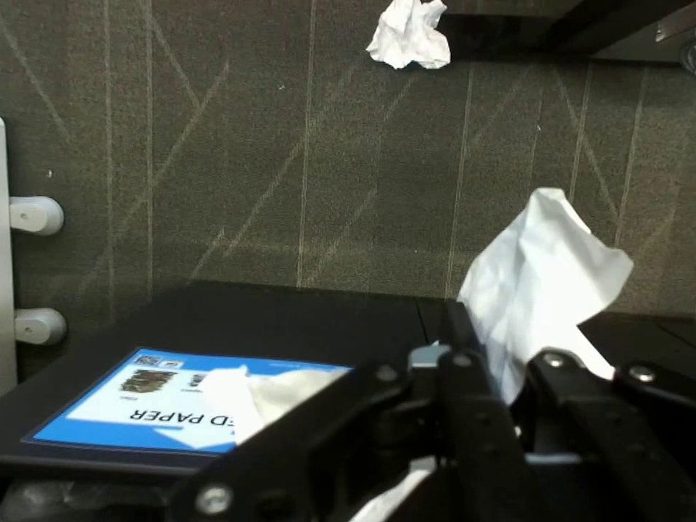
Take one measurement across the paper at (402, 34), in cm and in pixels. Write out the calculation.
Physical size ~ 12.8 cm
Opposite edges: (373, 34), (441, 34)
Apparent size = 441 - 373 = 68 px
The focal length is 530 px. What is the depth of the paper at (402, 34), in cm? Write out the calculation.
Depth = focal length * physical size / apparent size = 530 * 12.8 / 68 = 99.8 cm
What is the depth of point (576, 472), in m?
0.093
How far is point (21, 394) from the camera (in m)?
0.529
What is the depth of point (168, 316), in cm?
81.3
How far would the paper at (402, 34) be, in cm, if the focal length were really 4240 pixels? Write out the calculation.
Depth = focal length * physical size / apparent size = 4240 * 12.8 / 68 = 798.1 cm
